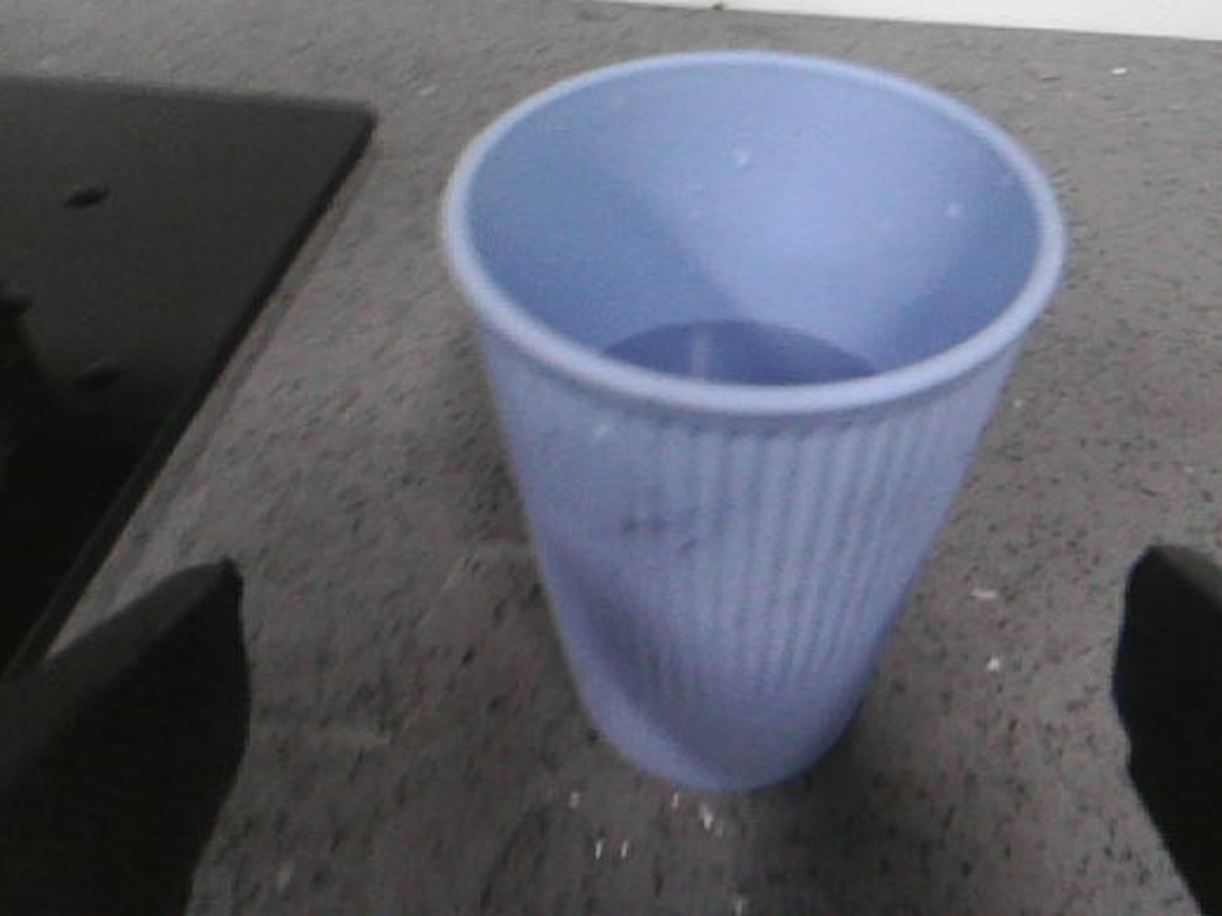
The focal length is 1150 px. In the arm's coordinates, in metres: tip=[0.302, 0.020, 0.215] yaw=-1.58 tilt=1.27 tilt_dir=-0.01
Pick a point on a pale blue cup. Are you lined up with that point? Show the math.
Pale blue cup: at (749, 410)
Spot straight below the gripper: below the picture
Gap right in the picture ≈ 0.006 m
Gap up in the picture ≈ 0.020 m
Picture right, in the arm's axes = (cos(yaw), sin(yaw)) = (cos(-1.58), sin(-1.58)) = (-0.009, -1.000)
Picture up, in the arm's axes = (-sin(yaw), cos(yaw)) = (1.000, -0.009)
Move = gap right · picture right + gap up · picture up = 0.006 · (-0.009, -1.000) + 0.020 · (1.000, -0.009) = (0.020, -0.006) m
Goal = tip + move = (0.302, 0.020) + (0.020, -0.006) = (0.322, 0.014) m
Length of the move = √(0.020² + (-0.006)²) = 0.021 m
Lined up (within 0.02 m)? 0.021 ≥ 0.02, so no
